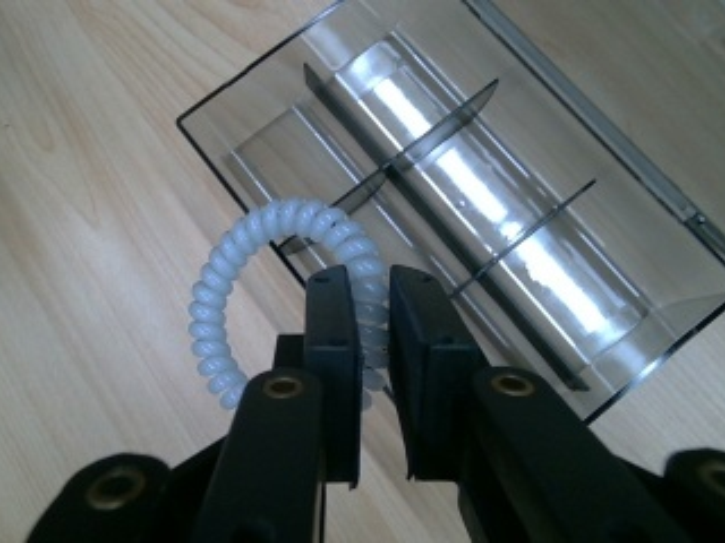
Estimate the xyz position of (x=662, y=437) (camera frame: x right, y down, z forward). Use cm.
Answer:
(12.5, 7.0, 21.4)

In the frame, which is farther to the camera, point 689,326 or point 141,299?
point 141,299

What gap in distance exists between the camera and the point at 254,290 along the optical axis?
22.2cm

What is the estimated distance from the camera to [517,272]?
0.736ft

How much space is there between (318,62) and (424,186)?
75 mm

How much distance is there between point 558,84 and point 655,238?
8.8 centimetres

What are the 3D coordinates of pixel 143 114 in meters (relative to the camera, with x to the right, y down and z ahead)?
(-0.109, -0.078, 0.237)

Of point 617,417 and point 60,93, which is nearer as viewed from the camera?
point 617,417

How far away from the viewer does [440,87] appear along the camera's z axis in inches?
9.45

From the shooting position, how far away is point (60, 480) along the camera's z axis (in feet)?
0.68

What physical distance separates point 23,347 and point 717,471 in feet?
0.83

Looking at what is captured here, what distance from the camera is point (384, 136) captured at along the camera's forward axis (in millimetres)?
236

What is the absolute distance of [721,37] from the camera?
0.25m

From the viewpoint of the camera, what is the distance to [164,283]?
0.730ft

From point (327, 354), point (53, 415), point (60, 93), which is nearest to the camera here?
point (327, 354)

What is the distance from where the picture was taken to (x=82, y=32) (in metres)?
0.24

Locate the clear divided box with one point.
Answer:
(574, 213)

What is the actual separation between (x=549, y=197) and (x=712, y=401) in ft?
0.36
